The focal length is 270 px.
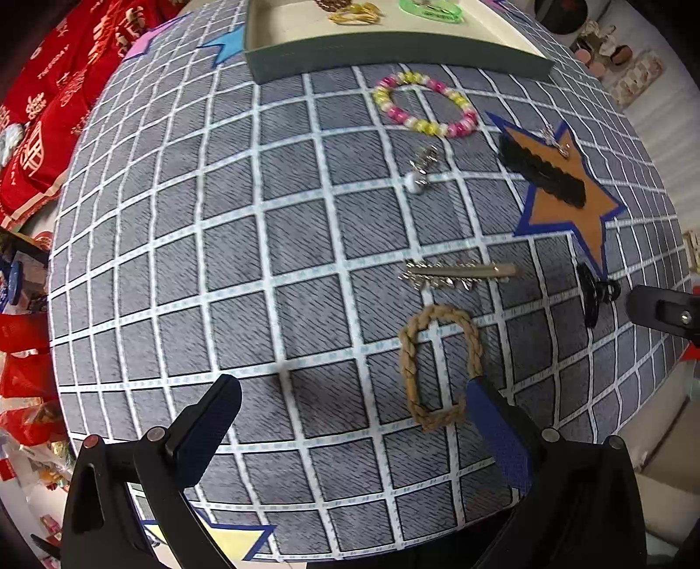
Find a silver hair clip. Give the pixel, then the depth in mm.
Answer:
(455,273), 133 mm

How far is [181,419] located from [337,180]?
13.6cm

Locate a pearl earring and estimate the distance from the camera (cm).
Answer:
(419, 173), 14.0 cm

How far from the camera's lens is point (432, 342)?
0.431ft

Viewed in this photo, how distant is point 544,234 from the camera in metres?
0.139

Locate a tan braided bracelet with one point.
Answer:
(439, 365)

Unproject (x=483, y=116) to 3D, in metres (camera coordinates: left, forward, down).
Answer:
(-0.097, 0.150, -0.137)

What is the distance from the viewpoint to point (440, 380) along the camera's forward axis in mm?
129

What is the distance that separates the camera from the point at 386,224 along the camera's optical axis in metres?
0.138

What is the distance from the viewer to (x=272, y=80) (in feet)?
0.495

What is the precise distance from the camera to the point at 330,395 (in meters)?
0.128

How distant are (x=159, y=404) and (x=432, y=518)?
7.10 inches

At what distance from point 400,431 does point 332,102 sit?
0.678ft

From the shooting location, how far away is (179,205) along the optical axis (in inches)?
5.45

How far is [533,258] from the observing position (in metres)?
0.137

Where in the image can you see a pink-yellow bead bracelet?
(422, 109)

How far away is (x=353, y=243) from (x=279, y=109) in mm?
114

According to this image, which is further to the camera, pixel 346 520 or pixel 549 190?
pixel 549 190

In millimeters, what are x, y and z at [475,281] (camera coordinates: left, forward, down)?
(-66, 134, -10)
